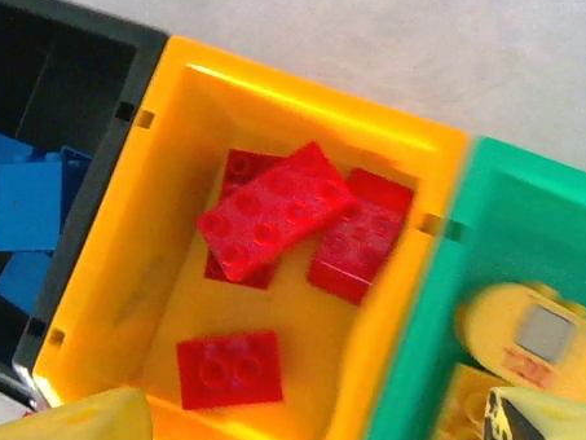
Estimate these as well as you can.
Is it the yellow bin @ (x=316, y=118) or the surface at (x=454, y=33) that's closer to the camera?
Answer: the yellow bin @ (x=316, y=118)
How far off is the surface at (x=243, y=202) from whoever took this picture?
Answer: around 21.7cm
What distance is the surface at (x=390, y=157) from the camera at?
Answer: around 20.2cm
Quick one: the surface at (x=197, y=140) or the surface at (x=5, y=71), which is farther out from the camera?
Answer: the surface at (x=5, y=71)
